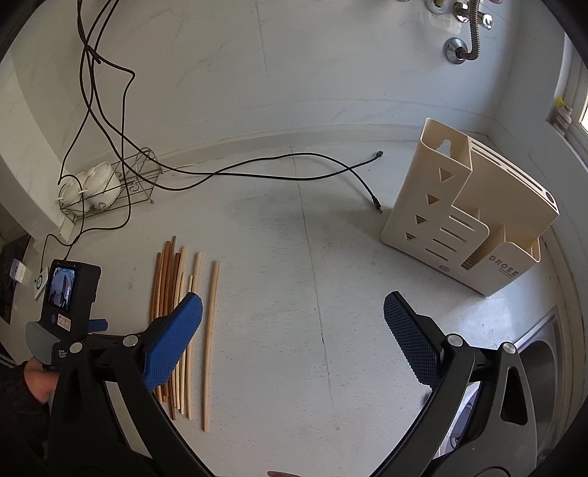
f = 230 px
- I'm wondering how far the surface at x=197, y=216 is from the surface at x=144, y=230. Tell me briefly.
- Measured in 3D, the distance from the surface at x=144, y=230 to the surface at x=197, y=216 is 11.6cm.
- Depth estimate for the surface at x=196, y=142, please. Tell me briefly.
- From the lens, the surface at x=196, y=142 is about 41.2cm away.
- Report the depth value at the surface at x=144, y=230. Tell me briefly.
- The range from the camera to the surface at x=144, y=230 is 35.4cm.
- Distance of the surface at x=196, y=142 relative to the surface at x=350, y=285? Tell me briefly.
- The direct distance between the surface at x=350, y=285 and the surface at x=196, y=142 works out to 39.7cm.
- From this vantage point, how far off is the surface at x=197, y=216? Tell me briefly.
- From the lens, the surface at x=197, y=216 is about 36.0cm away.
